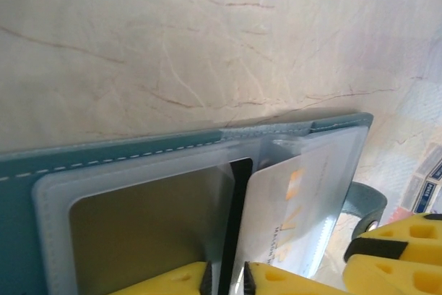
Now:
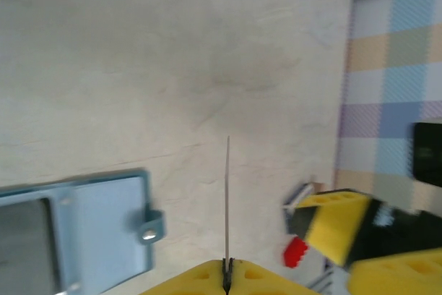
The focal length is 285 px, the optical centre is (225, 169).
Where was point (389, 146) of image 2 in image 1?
out of view
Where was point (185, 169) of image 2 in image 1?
[394, 118]
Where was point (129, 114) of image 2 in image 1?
out of view
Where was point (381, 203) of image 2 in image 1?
moved
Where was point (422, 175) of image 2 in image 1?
moved
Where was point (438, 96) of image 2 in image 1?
out of view
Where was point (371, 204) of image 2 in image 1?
moved
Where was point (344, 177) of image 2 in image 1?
out of view
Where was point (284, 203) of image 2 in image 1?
[428, 175]
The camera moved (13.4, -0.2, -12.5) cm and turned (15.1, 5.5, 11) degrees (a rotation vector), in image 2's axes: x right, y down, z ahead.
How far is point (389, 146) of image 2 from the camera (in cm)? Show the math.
Same point in image 1: out of view, so can't triangulate
Depth ≈ 70.2 cm
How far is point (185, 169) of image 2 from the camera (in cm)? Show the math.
Same point in image 1: (394, 118)
Lens distortion: small
Corrected for the turn = (394, 118) rotated by (-15.1, -5.5, -11) degrees = (351, 167)
Disparity in x = 351 - 185 = 166 px
Pixels from centre = 351 - 225 = 126 px
Depth = (focal length · move right - pixels from centre · move ahead) / disparity = (285 · 13.4 - 126 · (-12.5)) / 166 = (3819 - (-1575)) / 166 = 5394 / 166 = 32.5 cm
